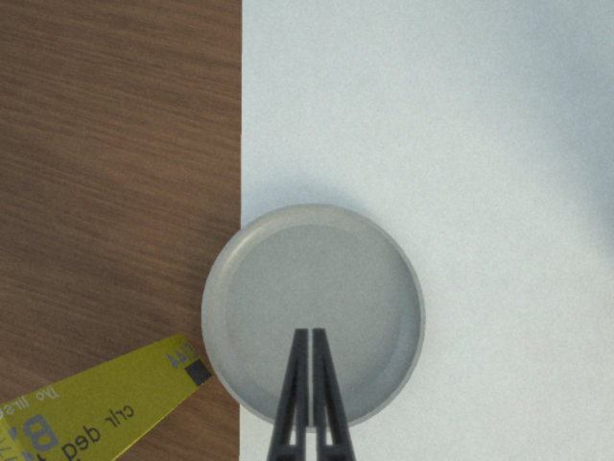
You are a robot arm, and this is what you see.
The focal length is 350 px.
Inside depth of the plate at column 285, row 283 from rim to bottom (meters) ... 0.01 metres
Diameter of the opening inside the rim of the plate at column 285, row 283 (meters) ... 0.14 metres
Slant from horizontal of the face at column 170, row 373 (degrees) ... 90 deg
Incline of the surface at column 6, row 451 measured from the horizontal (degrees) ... 0 deg
